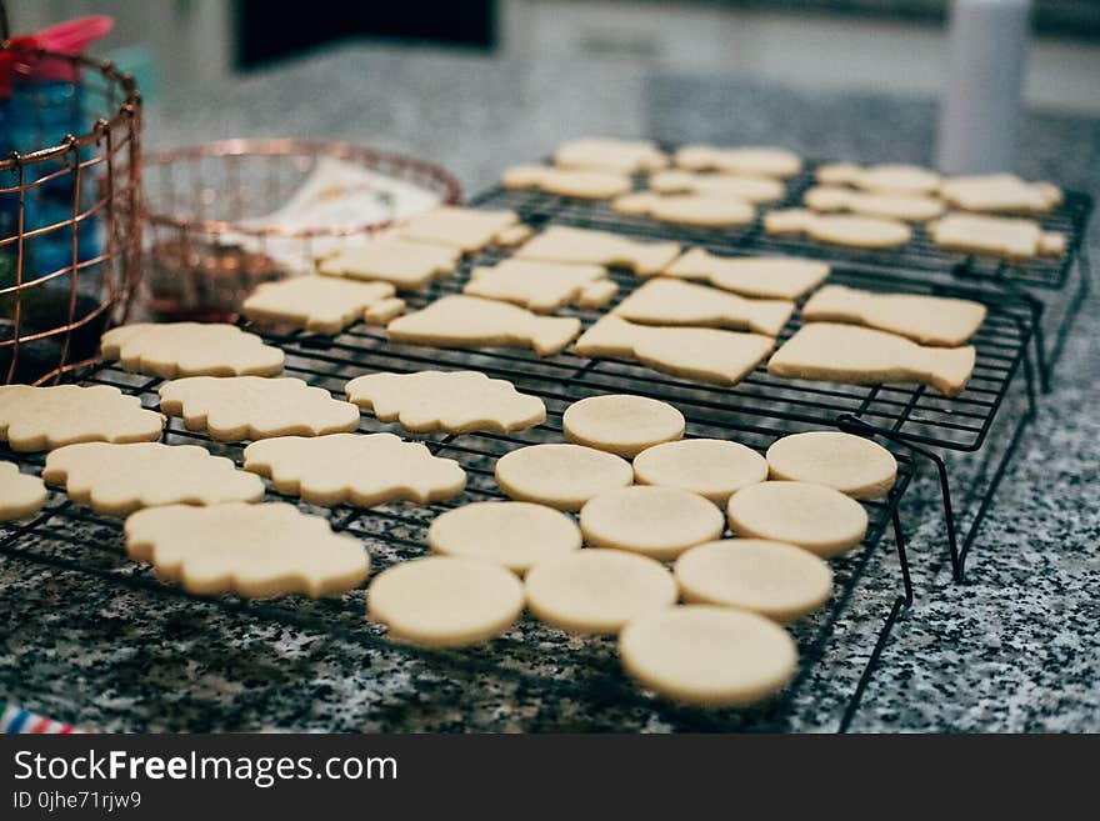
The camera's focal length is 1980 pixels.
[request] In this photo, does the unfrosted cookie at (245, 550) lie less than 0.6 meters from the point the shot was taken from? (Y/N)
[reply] N.
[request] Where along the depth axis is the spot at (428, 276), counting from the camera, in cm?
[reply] 112.7 centimeters.
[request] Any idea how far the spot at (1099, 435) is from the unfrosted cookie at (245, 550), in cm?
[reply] 49.9 centimeters.
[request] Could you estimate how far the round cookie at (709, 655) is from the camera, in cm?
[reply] 74.7 centimeters.
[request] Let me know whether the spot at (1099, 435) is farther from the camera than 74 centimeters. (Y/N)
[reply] Y.
